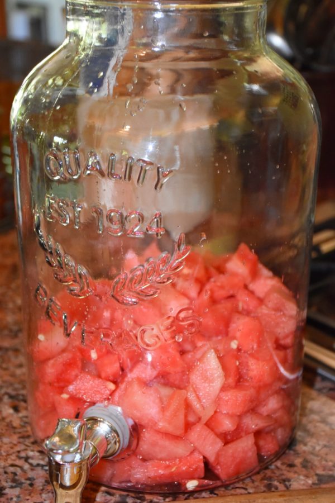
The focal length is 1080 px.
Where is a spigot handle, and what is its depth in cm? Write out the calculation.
Position in the image: (67, 440)
Endpoints: (55, 458), (80, 419)
Span in the image = sqrt((80 - 55)**2 + (458 - 419)**2) = 46 px
Actual span ~ 2.7 cm
Distance = focal length * actual span / span in the image = 1080 * 2.7 / 46 = 63.4 cm
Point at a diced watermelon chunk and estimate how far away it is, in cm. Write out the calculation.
Position in the image: (170, 470)
Endpoints: (131, 477), (203, 464)
Span in the image = sqrt((203 - 131)**2 + (477 - 464)**2) = 73 px
Actual span ~ 4.6 cm
Distance = focal length * actual span / span in the image = 1080 * 4.6 / 73 = 68.1 cm
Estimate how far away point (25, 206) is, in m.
0.703
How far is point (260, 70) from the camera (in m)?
0.678
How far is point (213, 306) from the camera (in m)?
0.680
